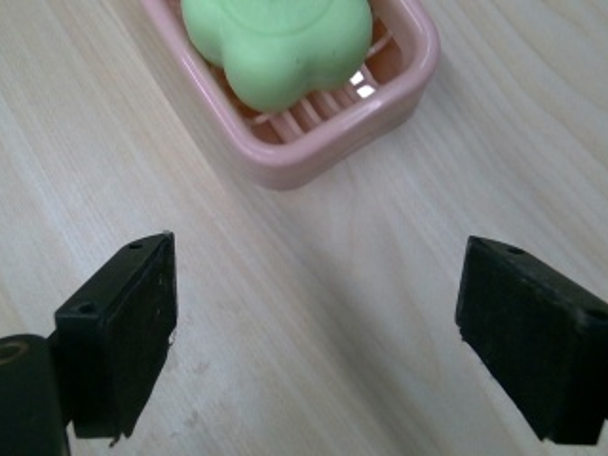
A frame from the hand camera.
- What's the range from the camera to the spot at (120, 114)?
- 17.6 cm
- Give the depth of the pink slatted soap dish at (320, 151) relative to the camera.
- 14.4 cm
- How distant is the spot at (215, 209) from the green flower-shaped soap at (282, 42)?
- 7.3 cm
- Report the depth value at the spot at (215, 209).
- 17.1 cm
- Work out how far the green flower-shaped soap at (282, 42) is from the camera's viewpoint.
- 12.7 cm
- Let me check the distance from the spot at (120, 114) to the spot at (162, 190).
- 4.0 cm
